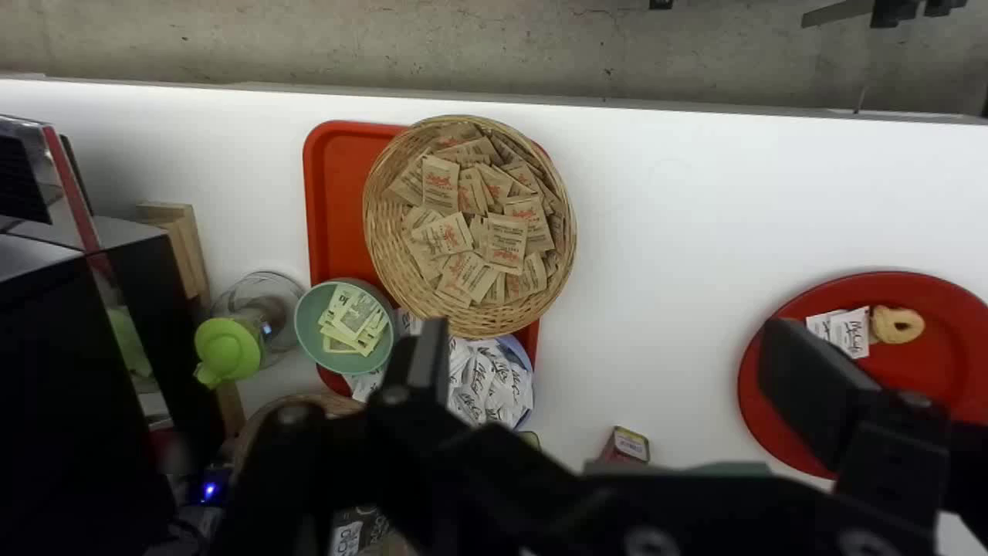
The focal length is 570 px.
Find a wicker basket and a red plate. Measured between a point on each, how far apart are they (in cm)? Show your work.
Wicker basket: at (568, 240), depth ≈ 55.7 cm
Red plate: at (953, 323), depth ≈ 58.1 cm
Difference in the image plane ≈ 40.6 cm
Depth difference = 58.1 − 55.7 = 2.4 cm
Distance = √(difference in the image plane² + depth difference²) = √(40.6² + 2.4²) = 40.7 cm
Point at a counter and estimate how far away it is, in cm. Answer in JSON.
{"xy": [657, 193], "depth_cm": 60.2}
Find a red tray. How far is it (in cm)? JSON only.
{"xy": [332, 184], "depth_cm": 67.2}
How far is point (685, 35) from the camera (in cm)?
134.0
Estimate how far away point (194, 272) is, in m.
0.733
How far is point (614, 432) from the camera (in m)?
0.709
